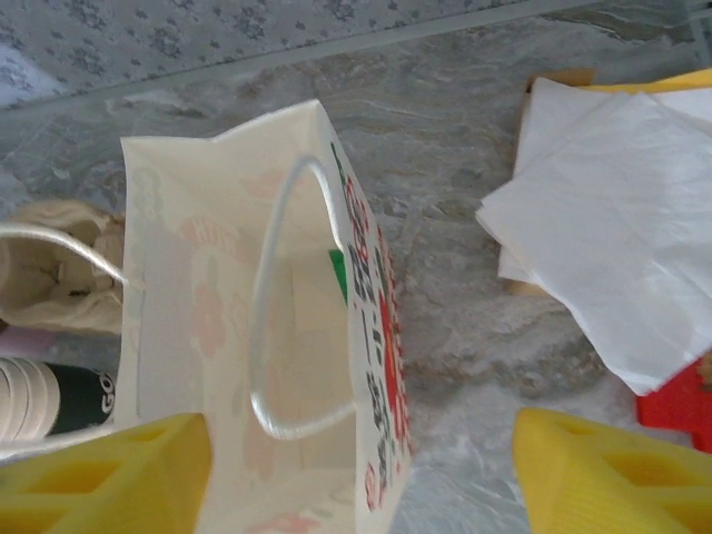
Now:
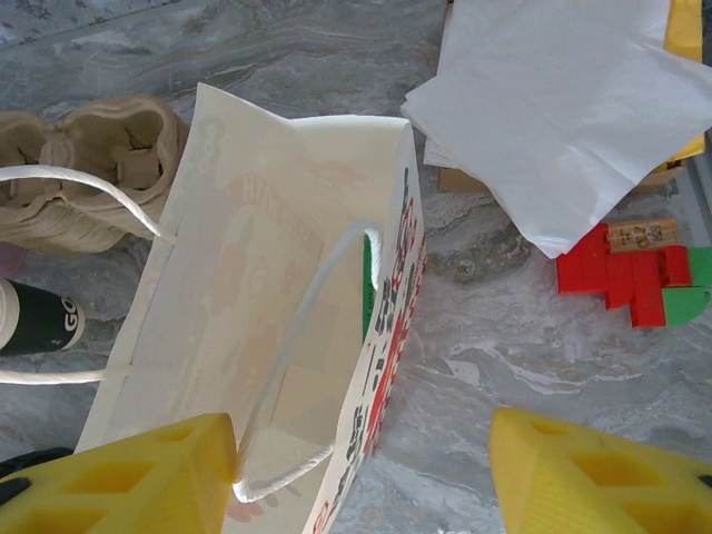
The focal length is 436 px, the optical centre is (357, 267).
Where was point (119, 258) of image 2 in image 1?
hidden
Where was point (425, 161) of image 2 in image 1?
[500, 274]
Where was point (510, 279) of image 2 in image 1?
[581, 399]
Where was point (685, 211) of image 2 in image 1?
out of view
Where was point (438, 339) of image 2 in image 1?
[500, 459]
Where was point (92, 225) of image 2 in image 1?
hidden
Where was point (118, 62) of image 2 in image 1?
[169, 123]
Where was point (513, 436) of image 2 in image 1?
on the gripper
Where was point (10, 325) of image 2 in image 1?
[49, 420]
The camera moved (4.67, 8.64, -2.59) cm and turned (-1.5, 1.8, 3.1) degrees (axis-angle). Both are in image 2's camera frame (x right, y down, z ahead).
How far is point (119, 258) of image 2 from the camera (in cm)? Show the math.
Same point in image 1: hidden, so can't triangulate
Estimated depth ~ 51.1 cm
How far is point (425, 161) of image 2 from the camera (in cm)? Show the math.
Same point in image 1: (500, 274)
Lens distortion: small
Corrected for the turn = (500, 274) rotated by (1.5, -1.8, -3.1) degrees = (485, 255)
Parallax in y = 255 - 161 = 94 px
Pixels from centre = 255 - 267 = -12 px
Depth = (focal length * move down - pixels from centre * move ahead) / parallax = (436 * 8.64 - (-12) * (-2.59)) / 94 = (3767.04 - 31.08) / 94 = 3735.96 / 94 = 39.7 cm
